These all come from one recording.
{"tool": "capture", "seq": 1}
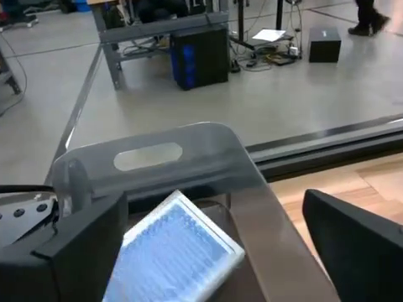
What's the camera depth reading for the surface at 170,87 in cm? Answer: 254 cm
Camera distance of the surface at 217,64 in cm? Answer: 236 cm
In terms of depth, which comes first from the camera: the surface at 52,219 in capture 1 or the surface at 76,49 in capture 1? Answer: The surface at 52,219 in capture 1
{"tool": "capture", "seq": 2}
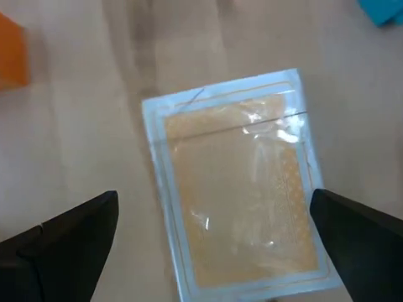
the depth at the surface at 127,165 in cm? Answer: 12 cm
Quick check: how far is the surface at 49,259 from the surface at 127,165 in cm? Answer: 6 cm
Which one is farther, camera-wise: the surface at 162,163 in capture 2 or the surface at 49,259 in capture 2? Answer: The surface at 162,163 in capture 2
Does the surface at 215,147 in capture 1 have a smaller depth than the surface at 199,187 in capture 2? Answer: No
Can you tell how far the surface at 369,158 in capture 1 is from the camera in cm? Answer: 29 cm
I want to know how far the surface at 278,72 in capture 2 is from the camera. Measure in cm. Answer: 12 cm
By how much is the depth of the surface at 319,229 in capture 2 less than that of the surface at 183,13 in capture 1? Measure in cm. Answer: 233 cm
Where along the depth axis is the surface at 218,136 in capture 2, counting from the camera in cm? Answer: 12 cm
